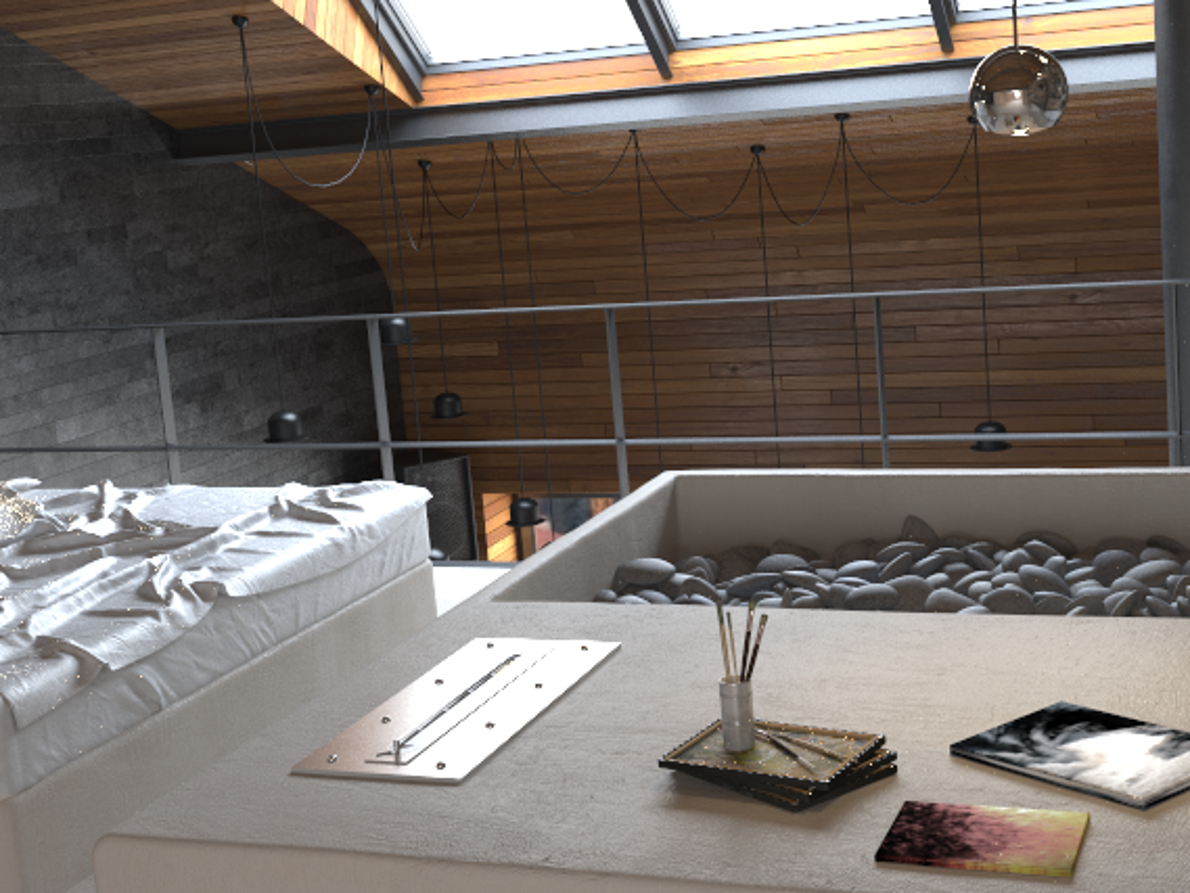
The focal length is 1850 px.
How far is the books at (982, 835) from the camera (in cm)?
244.7
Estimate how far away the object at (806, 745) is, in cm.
275.2
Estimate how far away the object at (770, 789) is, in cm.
276.5
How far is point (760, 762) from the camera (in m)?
2.752
